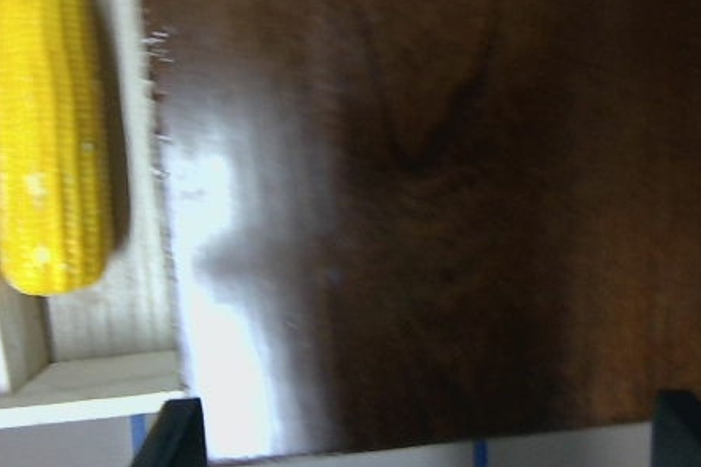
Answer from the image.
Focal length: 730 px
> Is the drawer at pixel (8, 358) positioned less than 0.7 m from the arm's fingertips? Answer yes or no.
yes
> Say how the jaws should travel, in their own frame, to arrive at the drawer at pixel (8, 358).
left 0.208 m, then down 0.084 m, then forward 0.228 m
